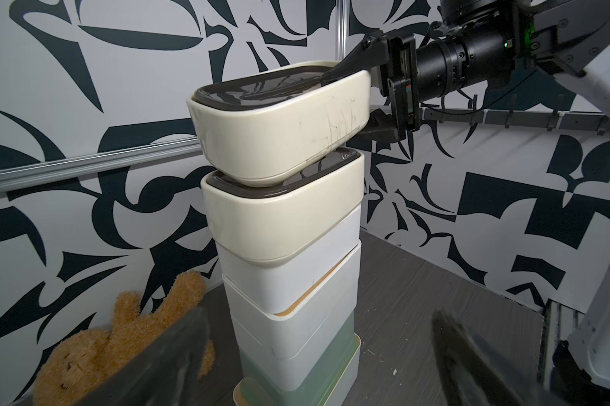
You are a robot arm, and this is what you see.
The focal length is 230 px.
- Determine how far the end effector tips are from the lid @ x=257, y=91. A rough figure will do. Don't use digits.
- nineteen centimetres
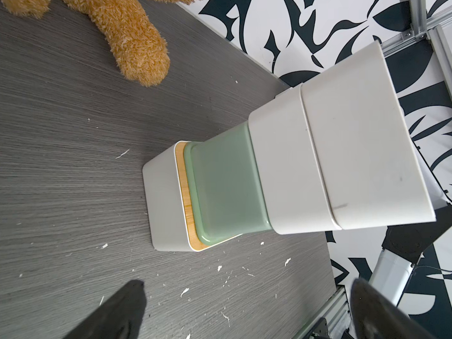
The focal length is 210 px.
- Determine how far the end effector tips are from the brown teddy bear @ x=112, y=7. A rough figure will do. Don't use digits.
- thirty-four centimetres
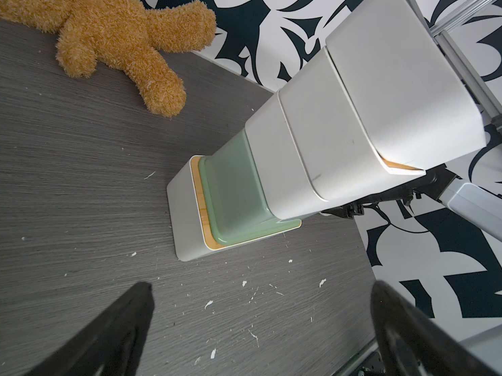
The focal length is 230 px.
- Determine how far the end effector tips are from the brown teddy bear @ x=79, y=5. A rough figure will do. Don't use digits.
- forty-five centimetres
